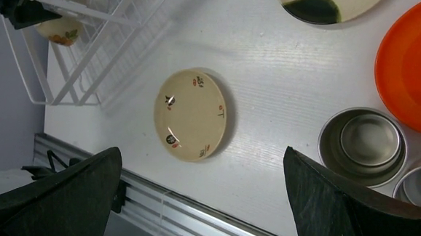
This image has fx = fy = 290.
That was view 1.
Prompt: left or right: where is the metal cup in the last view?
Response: right

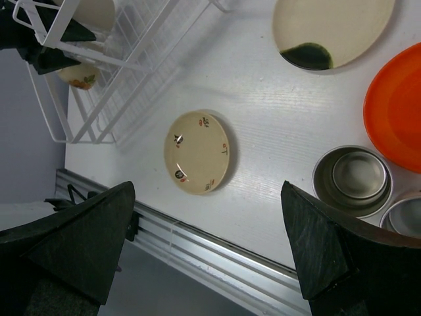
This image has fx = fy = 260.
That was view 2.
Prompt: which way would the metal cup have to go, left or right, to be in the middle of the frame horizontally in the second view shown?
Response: left

